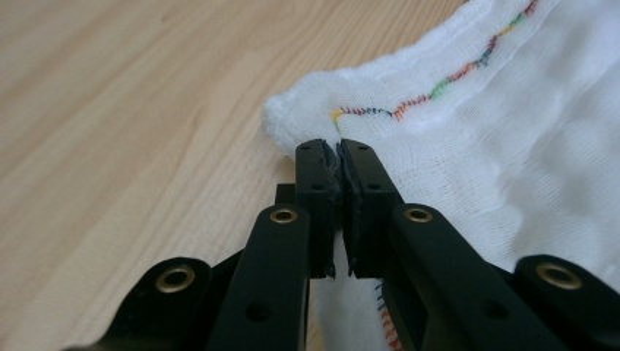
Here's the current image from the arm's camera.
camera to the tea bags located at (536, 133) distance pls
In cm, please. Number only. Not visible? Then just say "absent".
absent

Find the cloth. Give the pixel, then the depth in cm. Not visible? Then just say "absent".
(512, 146), 11.1 cm

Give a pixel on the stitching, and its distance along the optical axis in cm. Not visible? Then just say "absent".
(439, 88), 13.3 cm

